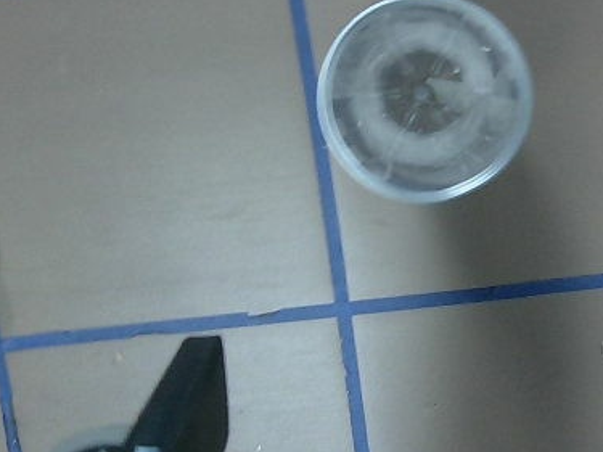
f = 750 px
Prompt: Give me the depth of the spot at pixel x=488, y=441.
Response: ~0.505 metres

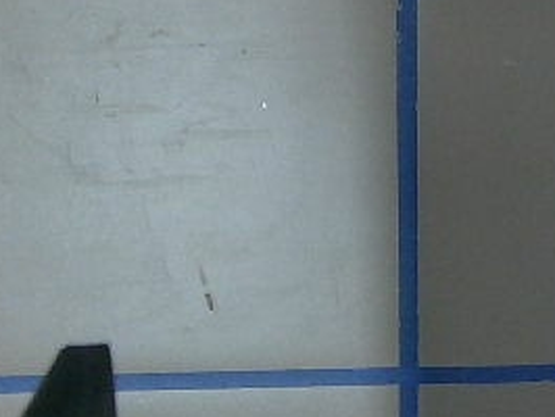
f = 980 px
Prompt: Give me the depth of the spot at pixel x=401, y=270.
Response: ~0.495 metres

